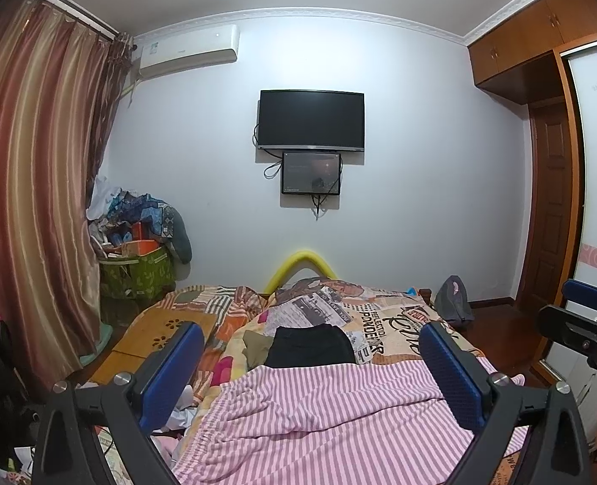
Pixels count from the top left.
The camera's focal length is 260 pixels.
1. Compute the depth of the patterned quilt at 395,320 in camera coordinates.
Around 0.87 m.
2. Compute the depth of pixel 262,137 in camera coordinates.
Around 1.64 m.
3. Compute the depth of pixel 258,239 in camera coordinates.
Around 1.85 m.
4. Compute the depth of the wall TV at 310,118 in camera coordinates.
Around 1.61 m.
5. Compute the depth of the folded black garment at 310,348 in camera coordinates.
Around 0.68 m.
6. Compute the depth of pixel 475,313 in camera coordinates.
Around 1.84 m.
